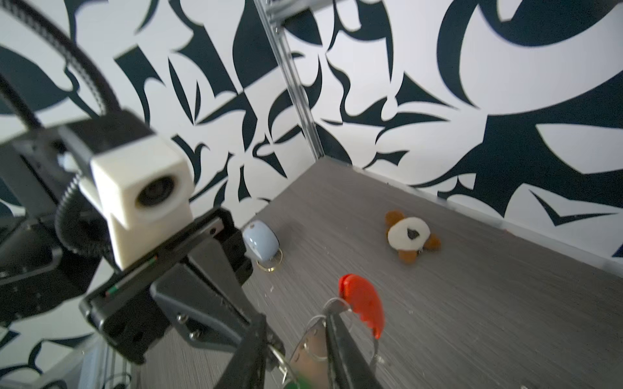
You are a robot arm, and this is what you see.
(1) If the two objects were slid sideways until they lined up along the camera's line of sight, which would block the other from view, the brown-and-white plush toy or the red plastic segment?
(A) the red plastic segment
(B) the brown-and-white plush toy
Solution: (A) the red plastic segment
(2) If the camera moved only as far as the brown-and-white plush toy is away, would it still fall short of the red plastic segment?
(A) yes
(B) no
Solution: (B) no
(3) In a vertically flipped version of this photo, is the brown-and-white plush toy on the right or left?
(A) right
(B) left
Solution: (A) right
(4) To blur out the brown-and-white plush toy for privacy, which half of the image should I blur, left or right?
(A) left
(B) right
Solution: (B) right
